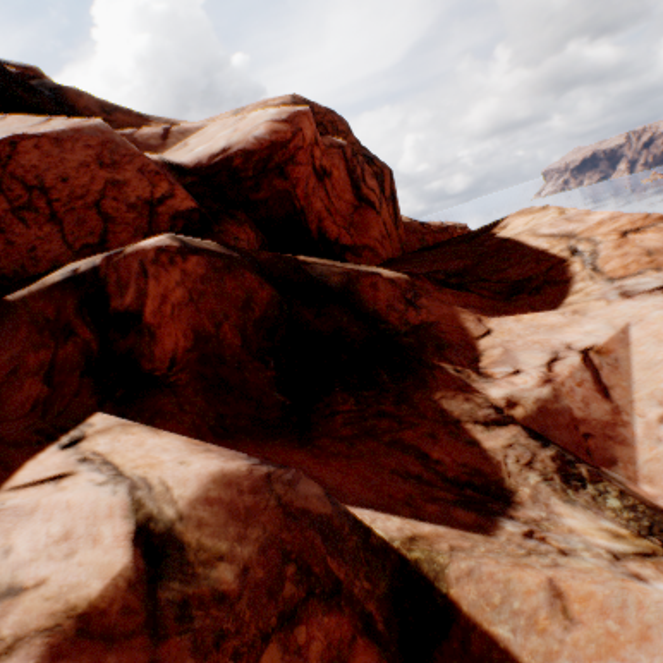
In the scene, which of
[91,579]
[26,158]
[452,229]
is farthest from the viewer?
[452,229]

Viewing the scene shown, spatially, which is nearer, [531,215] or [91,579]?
[91,579]

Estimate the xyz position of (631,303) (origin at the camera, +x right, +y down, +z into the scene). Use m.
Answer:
(6.54, -0.60, 12.03)

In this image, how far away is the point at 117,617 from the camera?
403 centimetres

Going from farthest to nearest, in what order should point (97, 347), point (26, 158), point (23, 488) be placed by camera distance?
point (26, 158) → point (97, 347) → point (23, 488)

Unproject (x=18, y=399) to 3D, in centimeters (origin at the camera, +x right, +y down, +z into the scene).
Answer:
(-449, 98, 784)

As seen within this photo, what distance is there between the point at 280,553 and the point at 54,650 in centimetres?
188

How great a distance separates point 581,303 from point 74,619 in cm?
1189

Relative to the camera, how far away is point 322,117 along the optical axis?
23223mm

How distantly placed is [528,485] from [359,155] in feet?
58.2

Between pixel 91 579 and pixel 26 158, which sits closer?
pixel 91 579

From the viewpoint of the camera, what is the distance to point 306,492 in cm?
561

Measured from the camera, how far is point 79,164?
12.7 m

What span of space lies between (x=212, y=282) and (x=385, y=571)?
5856mm

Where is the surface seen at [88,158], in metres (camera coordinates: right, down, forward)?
(-5.62, -3.98, 12.82)

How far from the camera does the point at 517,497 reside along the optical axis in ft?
24.4

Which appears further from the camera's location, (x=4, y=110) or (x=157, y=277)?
(x=4, y=110)

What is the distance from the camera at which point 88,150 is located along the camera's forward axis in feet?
42.4

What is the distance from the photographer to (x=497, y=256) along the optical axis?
1634cm

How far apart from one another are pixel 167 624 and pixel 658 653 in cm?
427

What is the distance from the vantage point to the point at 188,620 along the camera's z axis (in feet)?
13.7

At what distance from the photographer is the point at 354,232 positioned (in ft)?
61.0

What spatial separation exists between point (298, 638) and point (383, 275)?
30.7 feet
